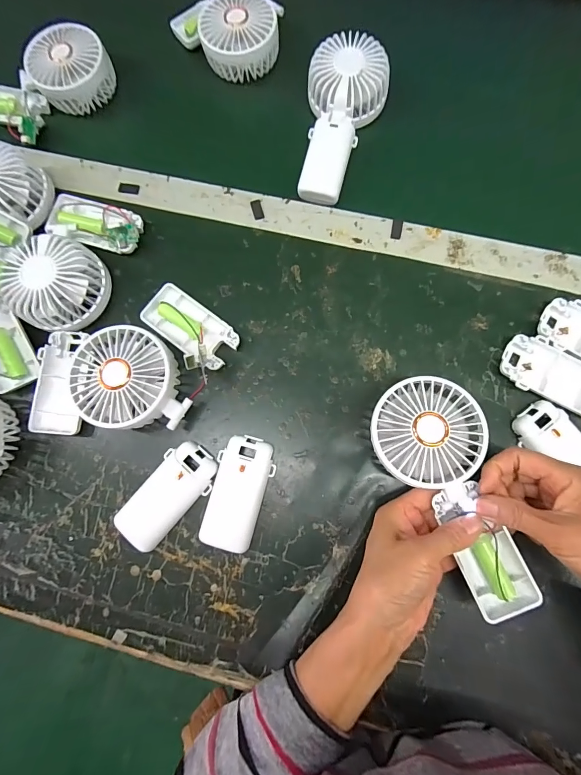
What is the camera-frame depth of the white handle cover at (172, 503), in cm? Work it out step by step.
Edges: (207, 451), (124, 538)
Physical size parallel to the image plane ~ 10.5 cm
Size in the image = sqrt((207 - 124)**2 + (538 - 451)**2) = 120 px
Focal length ~ 360 px
Depth = focal length * physical size / size in the image = 360 * 10.5 / 120 = 31.5 cm
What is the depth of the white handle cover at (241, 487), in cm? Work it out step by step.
Edges: (254, 437), (224, 551)
Physical size parallel to the image plane ~ 10.1 cm
Size in the image = sqrt((254 - 224)**2 + (551 - 437)**2) = 118 px
Depth = focal length * physical size / size in the image = 360 * 10.1 / 118 = 30.8 cm
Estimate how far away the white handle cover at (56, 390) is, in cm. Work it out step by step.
Edges: (60, 331), (54, 435)
Physical size parallel to the image plane ~ 9.7 cm
Size in the image = sqrt((60 - 54)**2 + (435 - 331)**2) = 104 px
Depth = focal length * physical size / size in the image = 360 * 9.7 / 104 = 33.6 cm
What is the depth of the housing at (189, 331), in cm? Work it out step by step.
Edges: (149, 301), (224, 364)
Physical size parallel to the image plane ~ 9.3 cm
Size in the image = sqrt((224 - 149)**2 + (364 - 301)**2) = 98 px
Depth = focal length * physical size / size in the image = 360 * 9.3 / 98 = 34.2 cm
